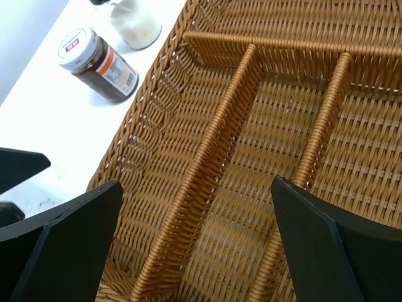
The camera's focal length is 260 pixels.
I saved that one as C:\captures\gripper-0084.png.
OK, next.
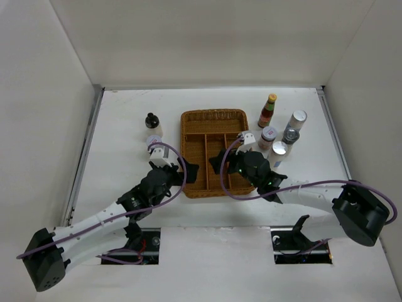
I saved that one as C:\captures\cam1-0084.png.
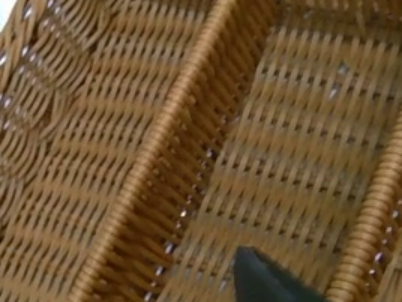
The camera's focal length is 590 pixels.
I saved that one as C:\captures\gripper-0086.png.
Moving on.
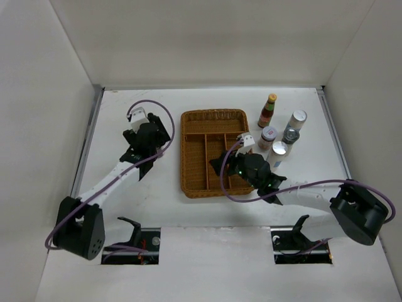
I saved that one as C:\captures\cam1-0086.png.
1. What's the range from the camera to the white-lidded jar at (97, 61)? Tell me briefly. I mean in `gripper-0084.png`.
I'd say 12.9 inches.
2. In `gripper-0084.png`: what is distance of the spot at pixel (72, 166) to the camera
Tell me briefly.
About 15.1 inches.
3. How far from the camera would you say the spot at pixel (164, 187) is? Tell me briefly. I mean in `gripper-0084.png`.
11.6 inches, roughly.
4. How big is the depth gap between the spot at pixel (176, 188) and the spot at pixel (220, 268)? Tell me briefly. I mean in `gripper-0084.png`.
The spot at pixel (176, 188) is farther by 1.9 inches.
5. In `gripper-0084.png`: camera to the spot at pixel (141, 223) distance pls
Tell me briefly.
Looks like 11.4 inches.
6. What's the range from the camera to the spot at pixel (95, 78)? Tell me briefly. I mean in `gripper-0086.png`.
Depth: 12.6 inches.
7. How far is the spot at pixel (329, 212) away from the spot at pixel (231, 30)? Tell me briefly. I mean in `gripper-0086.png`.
Approximately 3.4 inches.
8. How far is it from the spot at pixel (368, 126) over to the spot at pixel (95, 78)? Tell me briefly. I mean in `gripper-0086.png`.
My estimate is 5.7 inches.
